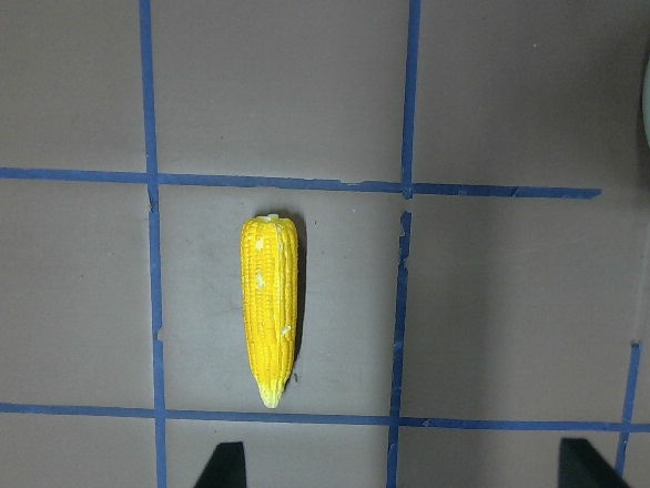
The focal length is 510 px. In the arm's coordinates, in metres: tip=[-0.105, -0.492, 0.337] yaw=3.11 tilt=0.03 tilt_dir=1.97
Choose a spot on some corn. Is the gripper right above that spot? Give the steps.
Corn: at (270, 239)
Where the gripper would land: (368, 277)
Error right in the image ≈ -0.085 m
Error up in the image ≈ 0.043 m
Image right, in the arm's axes = (cos(yaw), sin(yaw)) = (cos(3.11), sin(3.11)) = (-1.000, 0.032)
Image up, in the arm's axes = (-sin(yaw), cos(yaw)) = (-0.032, -1.000)
Move = error right * image right + error up * image up = -0.085 * (-1.000, 0.032) + 0.043 * (-0.032, -1.000) = (0.084, -0.046) m
Goal = tip + move = (-0.105, -0.492) + (0.084, -0.046) = (-0.021, -0.538) m
Distance to move = sqrt(0.084^2 + (-0.046)^2) = 0.096 m
Lined up (within 0.02 m)? 0.096 >= 0.02, so no
